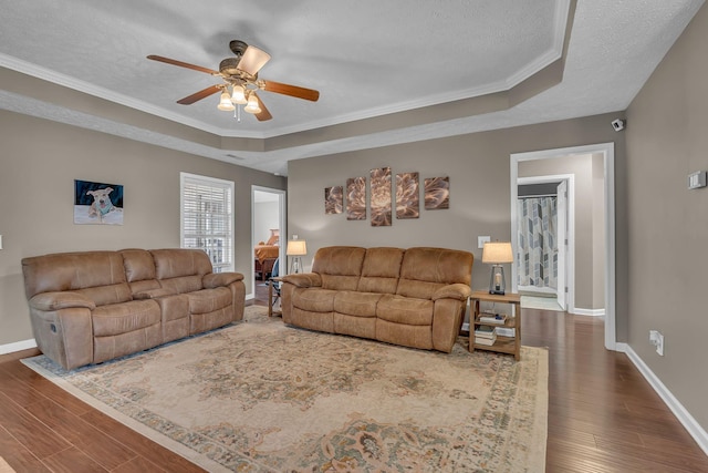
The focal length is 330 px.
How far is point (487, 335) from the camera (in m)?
3.404
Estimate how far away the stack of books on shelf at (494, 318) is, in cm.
341.6
